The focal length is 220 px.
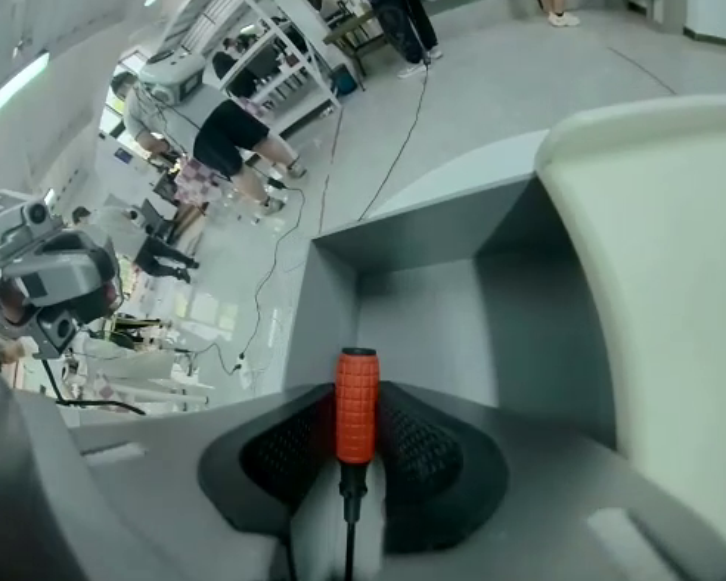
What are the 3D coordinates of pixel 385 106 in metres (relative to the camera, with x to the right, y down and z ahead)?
(0.186, -1.442, 1.426)

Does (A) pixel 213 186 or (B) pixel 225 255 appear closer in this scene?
(A) pixel 213 186

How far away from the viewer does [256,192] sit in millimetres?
1517

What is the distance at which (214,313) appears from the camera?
1.73 meters

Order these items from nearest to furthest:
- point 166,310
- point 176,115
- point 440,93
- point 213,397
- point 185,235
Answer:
point 176,115 → point 440,93 → point 213,397 → point 166,310 → point 185,235

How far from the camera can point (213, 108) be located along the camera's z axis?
99.0 centimetres

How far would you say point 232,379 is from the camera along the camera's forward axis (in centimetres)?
130.6

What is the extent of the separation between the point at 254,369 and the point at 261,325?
274 mm

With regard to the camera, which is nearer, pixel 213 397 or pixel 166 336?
pixel 213 397

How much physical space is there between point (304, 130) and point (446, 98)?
160.8 cm

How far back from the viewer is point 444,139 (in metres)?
1.03

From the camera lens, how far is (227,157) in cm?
121.6

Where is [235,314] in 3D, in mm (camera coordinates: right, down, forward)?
(-955, 192, 1533)

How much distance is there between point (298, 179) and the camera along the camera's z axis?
1701 mm

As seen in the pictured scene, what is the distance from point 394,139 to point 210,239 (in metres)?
2.50

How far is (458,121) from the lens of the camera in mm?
1019

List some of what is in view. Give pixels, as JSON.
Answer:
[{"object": "screwdriver", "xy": [354, 444]}, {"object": "open box", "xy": [437, 303]}]

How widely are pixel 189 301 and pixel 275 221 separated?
5.121 ft
